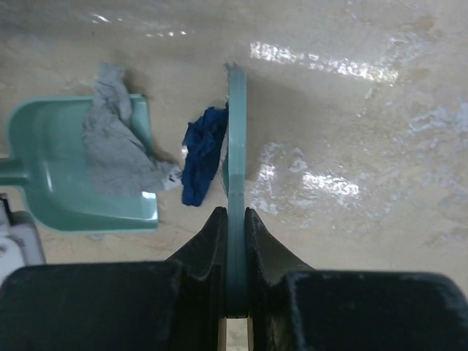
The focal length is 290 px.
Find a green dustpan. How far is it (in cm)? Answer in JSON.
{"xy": [46, 164], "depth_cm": 30.9}
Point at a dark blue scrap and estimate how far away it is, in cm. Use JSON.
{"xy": [199, 179], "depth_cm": 27.8}
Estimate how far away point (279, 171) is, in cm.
28.0
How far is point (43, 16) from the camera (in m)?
0.26
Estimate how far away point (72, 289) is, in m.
0.03
